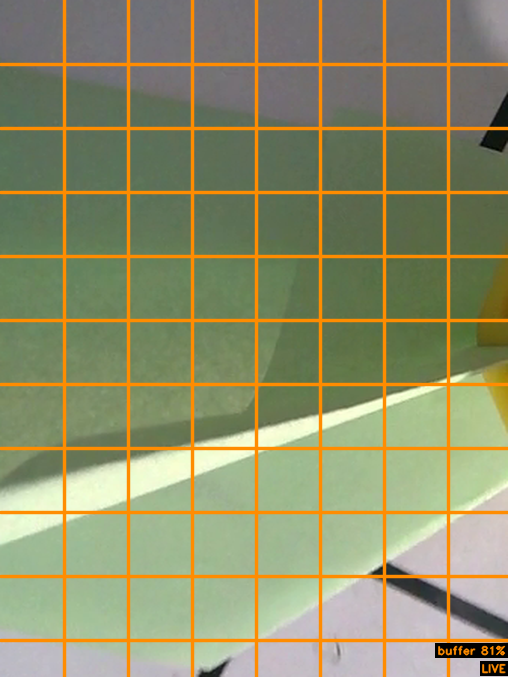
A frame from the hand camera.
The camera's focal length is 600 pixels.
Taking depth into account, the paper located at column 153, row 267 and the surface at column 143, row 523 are 0.045 m apart.
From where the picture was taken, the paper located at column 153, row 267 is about 0.101 m away.
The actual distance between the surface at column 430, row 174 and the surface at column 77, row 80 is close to 0.060 m.
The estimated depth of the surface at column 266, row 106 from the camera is 0.100 m.
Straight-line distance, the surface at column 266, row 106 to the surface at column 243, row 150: 0.008 m.
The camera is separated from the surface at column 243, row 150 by 0.100 m.
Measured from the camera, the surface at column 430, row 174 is 0.098 m away.
